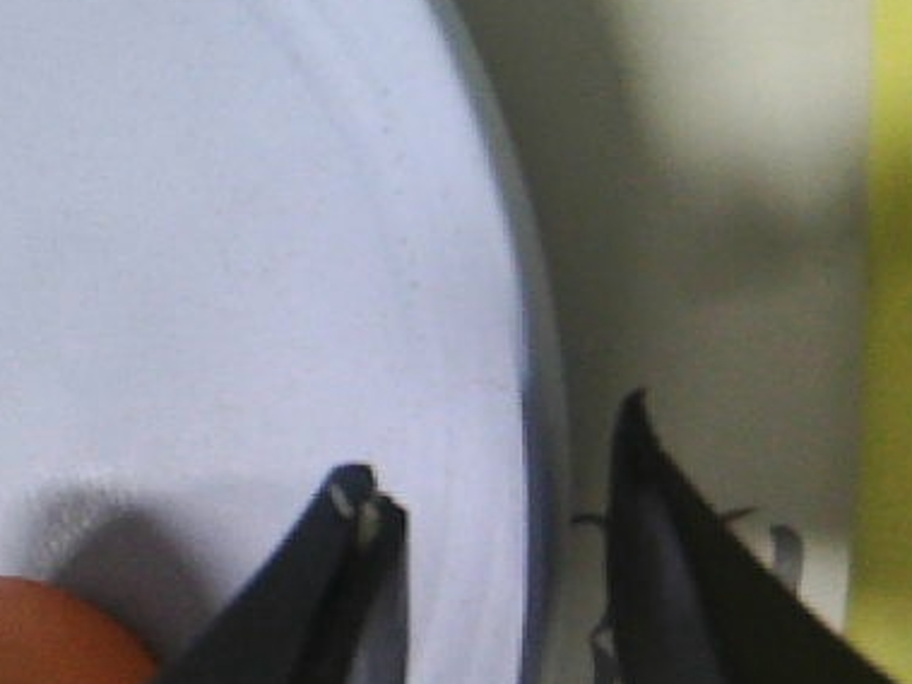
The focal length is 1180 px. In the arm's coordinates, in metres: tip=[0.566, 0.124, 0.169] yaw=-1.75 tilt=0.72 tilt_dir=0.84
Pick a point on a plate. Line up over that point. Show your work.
Plate: at (123, 222)
Going straight down, the gripper lands at: (523, 543)
Offset right in the image ≈ -0.093 m
Offset up in the image ≈ 0.033 m
Image right, in the arm's axes = (cos(yaw), sin(yaw)) = (cos(-1.75), sin(-1.75)) = (-0.178, -0.984)
Image up, in the arm's axes = (-sin(yaw), cos(yaw)) = (0.984, -0.178)
Move = offset right × image right + offset up × image up = -0.093 × (-0.178, -0.984) + 0.033 × (0.984, -0.178) = (0.049, 0.086) m
New position = tip + move = (0.566, 0.124) + (0.049, 0.086) = (0.615, 0.210) m
Distance to move = √(0.049² + 0.086²) = 0.099 m
Lined up already (within 0.02 m)? 0.099 ≥ 0.02, so no
